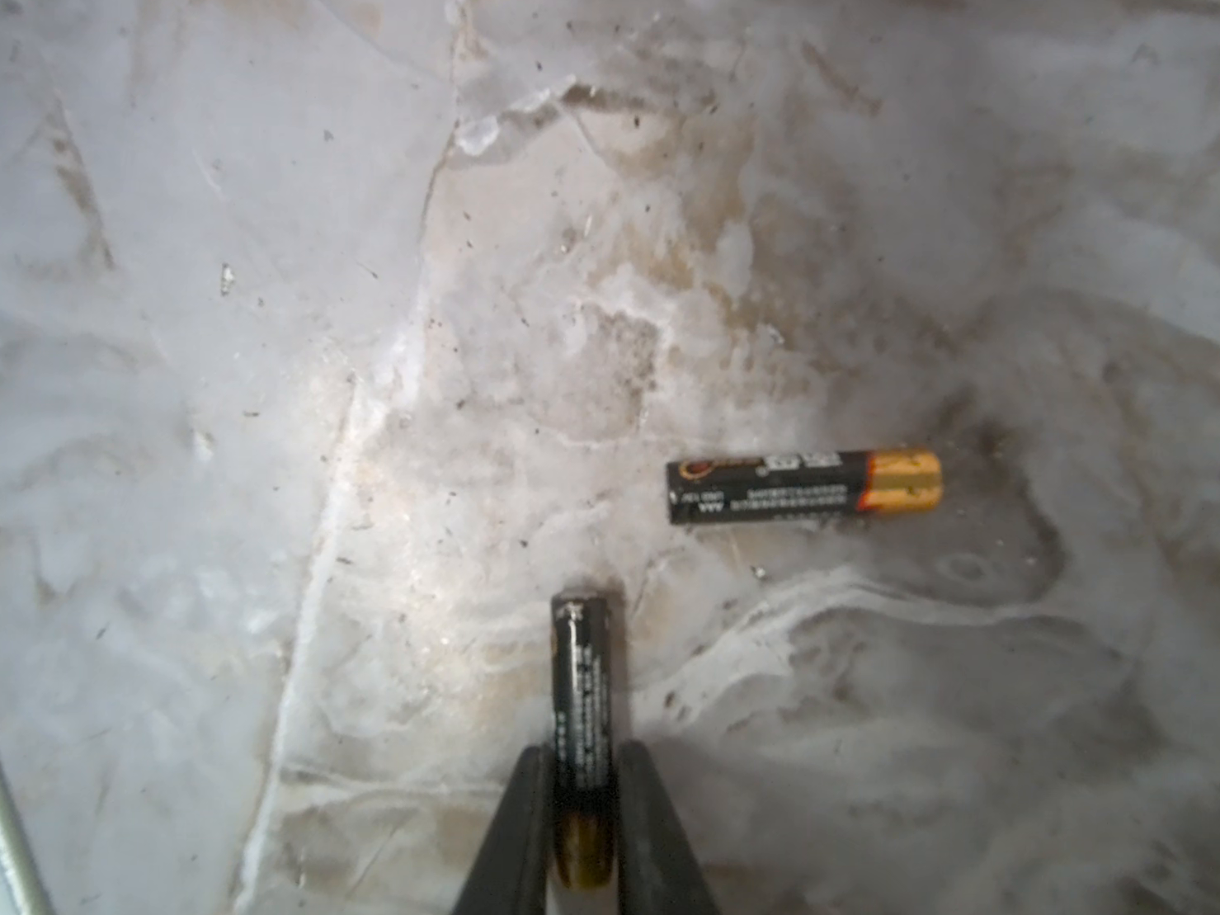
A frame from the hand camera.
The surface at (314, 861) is 0 millimeters above the table.
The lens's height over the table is 101 millimeters.
